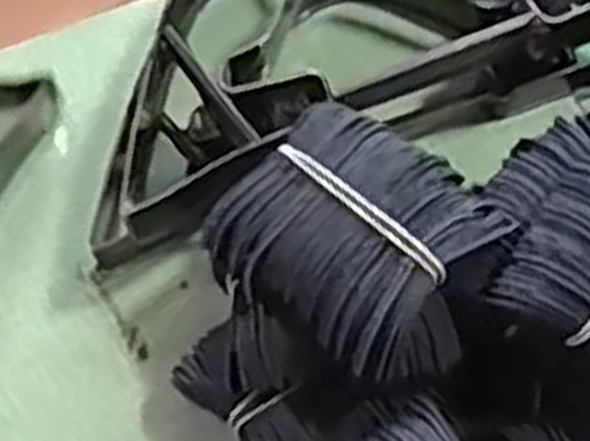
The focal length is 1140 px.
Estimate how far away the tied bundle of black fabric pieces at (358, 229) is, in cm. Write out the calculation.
Opposite edges: (223, 195), (460, 361)
Real size ≈ 10.9 cm
Apparent size = √((460 − 223)² + (361 − 195)²) = 289 px
Distance from the camera = focal length × real size / apparent size = 1140 × 10.9 / 289 = 43.0 cm
